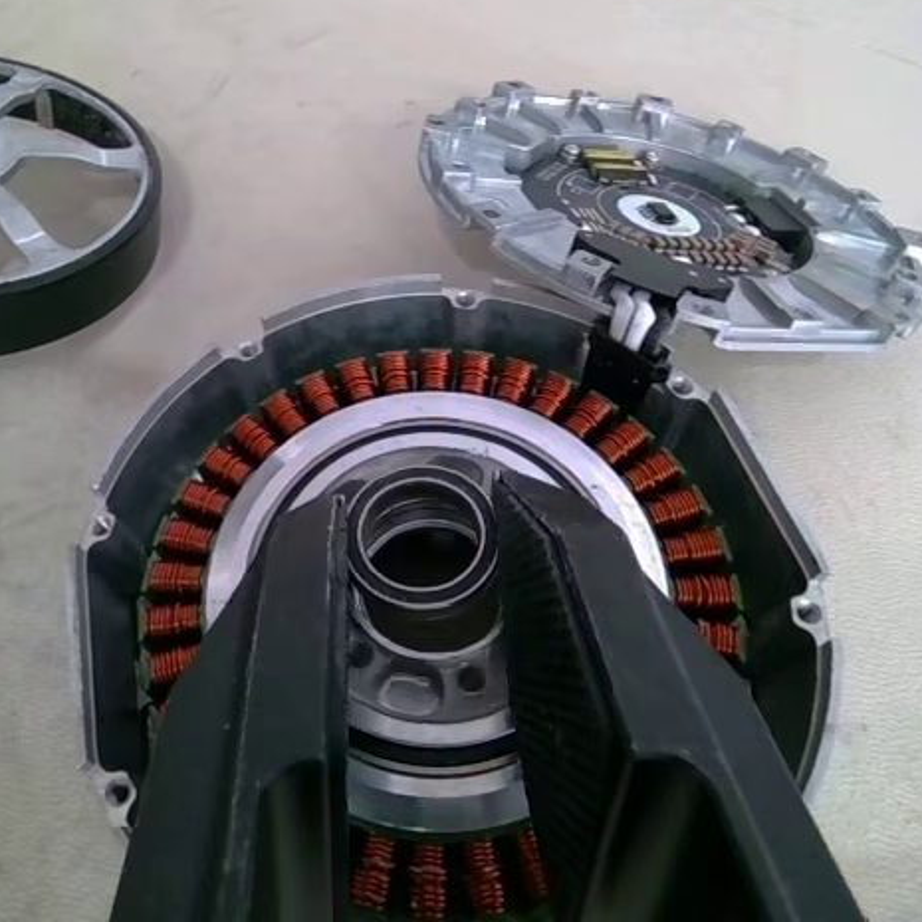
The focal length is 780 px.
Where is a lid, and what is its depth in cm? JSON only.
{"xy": [657, 217], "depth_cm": 14.6}
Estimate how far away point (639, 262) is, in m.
0.122
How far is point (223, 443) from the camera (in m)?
0.120
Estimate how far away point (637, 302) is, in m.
0.116
